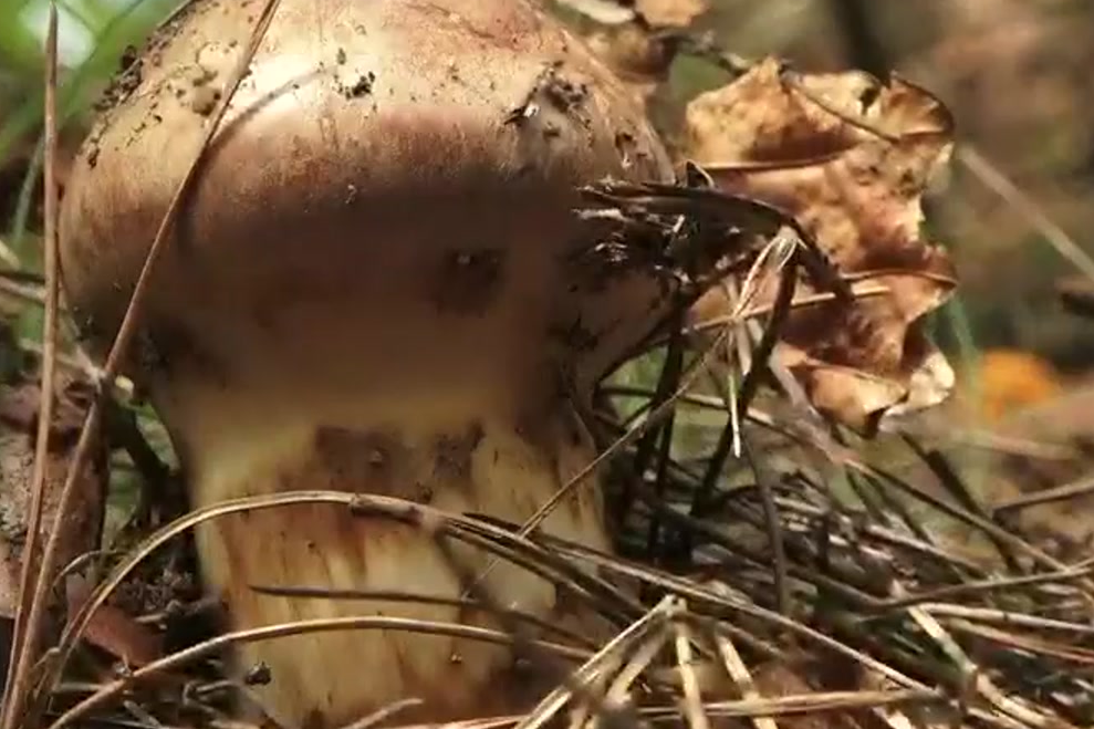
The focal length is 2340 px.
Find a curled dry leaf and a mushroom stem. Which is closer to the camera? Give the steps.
Curled dry leaf: pixel (850, 216), depth: about 30.2 cm
Mushroom stem: pixel (382, 548), depth: about 25.7 cm
Compare the depths: 25.7 < 30.2
Answer: mushroom stem
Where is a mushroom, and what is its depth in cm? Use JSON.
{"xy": [365, 303], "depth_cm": 25.0}
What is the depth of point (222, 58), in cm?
25.1
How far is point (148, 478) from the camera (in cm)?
28.7
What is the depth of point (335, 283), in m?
0.25
